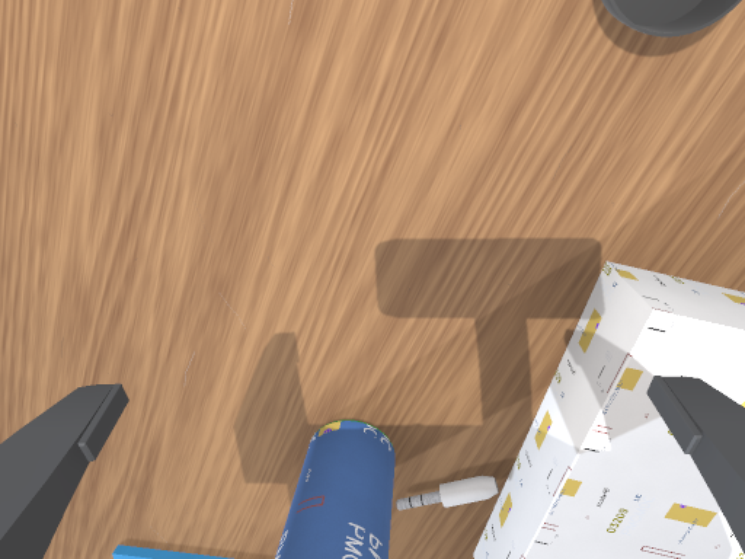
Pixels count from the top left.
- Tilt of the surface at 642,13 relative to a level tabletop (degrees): 0
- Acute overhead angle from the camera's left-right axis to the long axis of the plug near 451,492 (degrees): 22
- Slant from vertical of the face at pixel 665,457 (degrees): 90
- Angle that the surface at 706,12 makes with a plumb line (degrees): 12
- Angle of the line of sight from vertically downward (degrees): 25
